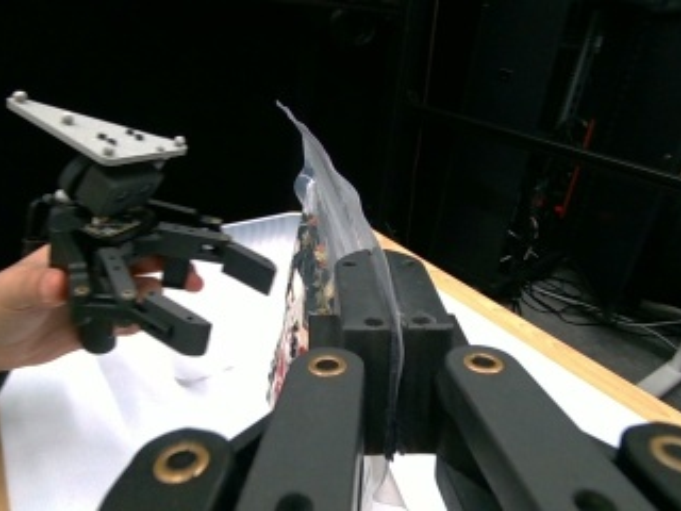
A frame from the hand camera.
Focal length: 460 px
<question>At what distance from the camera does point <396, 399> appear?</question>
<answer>0.080 meters</answer>
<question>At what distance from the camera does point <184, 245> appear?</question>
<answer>0.309 meters</answer>
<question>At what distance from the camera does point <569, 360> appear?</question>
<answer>0.540 meters</answer>
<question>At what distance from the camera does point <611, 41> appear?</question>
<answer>1.765 meters</answer>
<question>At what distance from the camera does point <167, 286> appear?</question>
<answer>0.327 meters</answer>
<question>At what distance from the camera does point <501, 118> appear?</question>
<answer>1.600 meters</answer>
